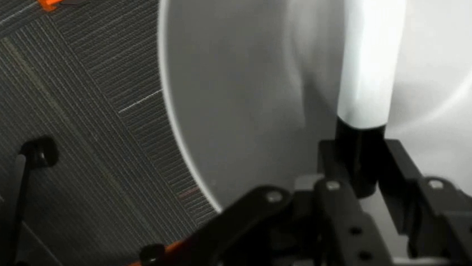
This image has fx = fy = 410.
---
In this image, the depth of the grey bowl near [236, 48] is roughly 14.4 centimetres.
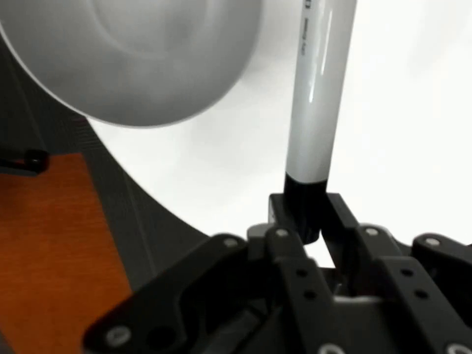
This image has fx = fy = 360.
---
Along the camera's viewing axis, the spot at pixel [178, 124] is 35.2 centimetres out.
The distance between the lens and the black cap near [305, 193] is 15.8 centimetres.
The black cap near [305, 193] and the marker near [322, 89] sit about 4.5 centimetres from each other.
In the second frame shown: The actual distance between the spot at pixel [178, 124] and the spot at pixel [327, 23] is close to 23.8 centimetres.
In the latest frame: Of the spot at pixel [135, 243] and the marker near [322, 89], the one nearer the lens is the marker near [322, 89].
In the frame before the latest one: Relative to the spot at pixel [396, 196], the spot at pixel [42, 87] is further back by 81.6 centimetres.
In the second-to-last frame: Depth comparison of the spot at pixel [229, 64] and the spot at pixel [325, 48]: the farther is the spot at pixel [325, 48].
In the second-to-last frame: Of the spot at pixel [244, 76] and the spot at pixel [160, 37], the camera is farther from the spot at pixel [244, 76].
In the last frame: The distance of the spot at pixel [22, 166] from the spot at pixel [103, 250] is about 44.4 centimetres.
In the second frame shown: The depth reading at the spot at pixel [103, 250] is 136.5 centimetres.
